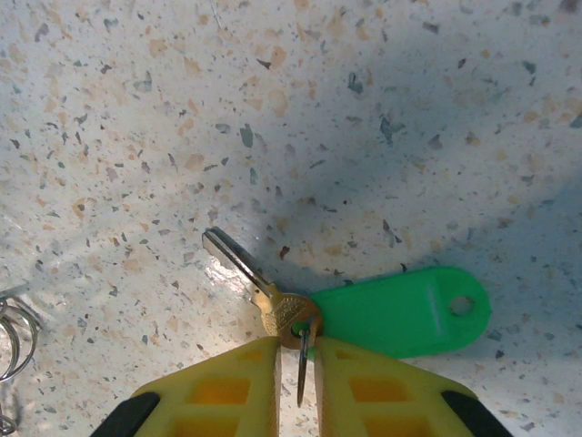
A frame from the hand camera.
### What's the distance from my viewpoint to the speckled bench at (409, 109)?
0.08 metres.

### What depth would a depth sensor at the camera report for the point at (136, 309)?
0.10 metres.

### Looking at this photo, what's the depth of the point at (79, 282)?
0.10 metres.

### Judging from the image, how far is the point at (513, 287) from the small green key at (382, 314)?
0.03 metres.

